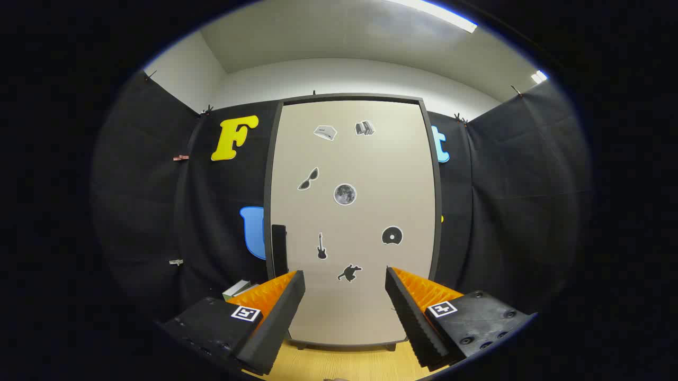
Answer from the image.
Estimate, in the real 3D scene, the distance from the spot at (395, 89) to the spot at (233, 121). Answer: About 1.009 metres apart.
So how far is the spot at (356, 134) from the spot at (263, 96)? Answer: It comes to 0.919 metres.
Say which is more distant from the camera: the spot at (326, 101) or the spot at (395, 89). Answer: The spot at (395, 89) is further.
what's the real distance the spot at (326, 101) to the spot at (204, 218) Answer: It's about 0.865 metres.
The spot at (204, 218) — depth? Answer: It's roughly 0.697 metres from the lens.
Determine whether the spot at (356, 134) or the spot at (233, 121) is closer to the camera. Answer: The spot at (356, 134).
From the camera, how far is the spot at (263, 96)? Answer: That's 0.828 metres.
